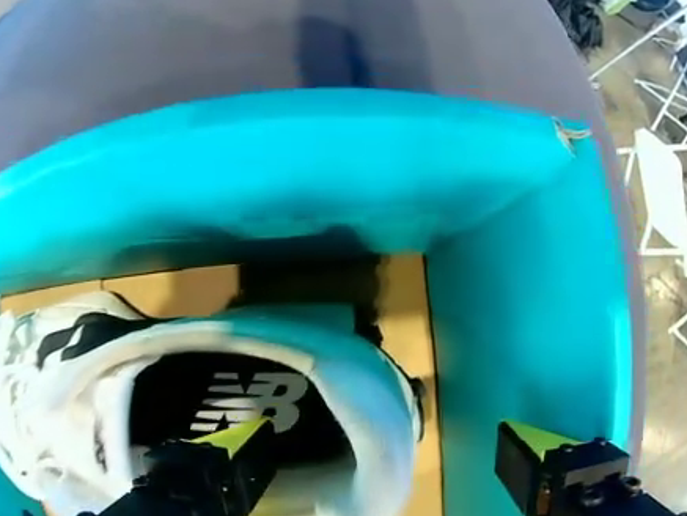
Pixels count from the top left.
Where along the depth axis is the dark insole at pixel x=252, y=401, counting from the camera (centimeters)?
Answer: approx. 13.5cm
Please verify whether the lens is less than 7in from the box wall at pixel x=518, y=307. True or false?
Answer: true
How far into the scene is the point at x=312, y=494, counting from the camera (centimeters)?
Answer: approx. 9.3cm
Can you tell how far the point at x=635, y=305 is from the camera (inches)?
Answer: approx. 8.6in
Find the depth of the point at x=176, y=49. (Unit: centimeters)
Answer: approx. 21.8cm
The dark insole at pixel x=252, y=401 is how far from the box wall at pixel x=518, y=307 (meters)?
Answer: approx. 0.117m
